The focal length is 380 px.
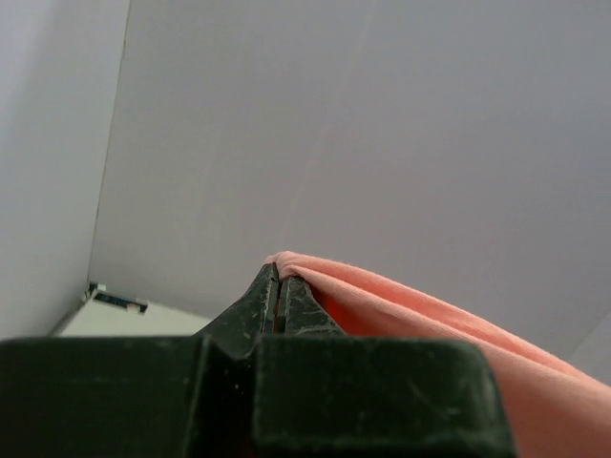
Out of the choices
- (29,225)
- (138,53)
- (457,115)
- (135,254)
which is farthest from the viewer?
(135,254)

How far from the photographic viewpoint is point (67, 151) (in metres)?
0.581

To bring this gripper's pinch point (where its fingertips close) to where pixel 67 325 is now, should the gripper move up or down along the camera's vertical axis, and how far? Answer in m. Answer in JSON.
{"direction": "down", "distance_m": 0.161}

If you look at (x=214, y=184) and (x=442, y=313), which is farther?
(x=214, y=184)

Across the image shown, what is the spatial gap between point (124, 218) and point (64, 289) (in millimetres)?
181

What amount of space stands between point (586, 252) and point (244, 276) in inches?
30.55

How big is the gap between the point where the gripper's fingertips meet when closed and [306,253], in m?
0.687

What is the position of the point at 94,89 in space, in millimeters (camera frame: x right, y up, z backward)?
(-328, 231, -598)

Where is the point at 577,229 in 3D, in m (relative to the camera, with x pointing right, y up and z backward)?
(0.613, 0.007, -0.815)

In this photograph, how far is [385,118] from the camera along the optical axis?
0.714 metres

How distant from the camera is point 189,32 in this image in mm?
639

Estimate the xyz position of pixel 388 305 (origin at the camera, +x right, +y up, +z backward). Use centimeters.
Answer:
(2.8, -2.3, -11.9)

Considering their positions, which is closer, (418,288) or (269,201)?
(269,201)

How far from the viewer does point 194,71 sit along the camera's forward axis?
2.183 feet

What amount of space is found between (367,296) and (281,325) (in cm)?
4.1

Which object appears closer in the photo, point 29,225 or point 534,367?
point 534,367

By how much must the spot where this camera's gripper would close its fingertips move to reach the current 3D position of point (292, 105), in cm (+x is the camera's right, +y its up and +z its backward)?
(-0.5, 25.4, -55.0)

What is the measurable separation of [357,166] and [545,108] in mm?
371

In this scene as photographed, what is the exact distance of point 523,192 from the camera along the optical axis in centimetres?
77.8

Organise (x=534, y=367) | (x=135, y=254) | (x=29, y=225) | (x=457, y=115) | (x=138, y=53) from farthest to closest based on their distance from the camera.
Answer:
(x=135, y=254)
(x=457, y=115)
(x=138, y=53)
(x=29, y=225)
(x=534, y=367)

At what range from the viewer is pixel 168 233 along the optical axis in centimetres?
80.1

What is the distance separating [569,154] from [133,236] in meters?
0.915

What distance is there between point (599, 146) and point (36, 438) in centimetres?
95.9

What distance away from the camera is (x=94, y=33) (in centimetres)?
54.6

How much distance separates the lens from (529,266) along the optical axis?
855mm

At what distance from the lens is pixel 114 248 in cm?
81.1

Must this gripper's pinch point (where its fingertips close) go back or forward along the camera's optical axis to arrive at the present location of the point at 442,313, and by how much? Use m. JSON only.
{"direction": "back", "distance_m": 0.026}
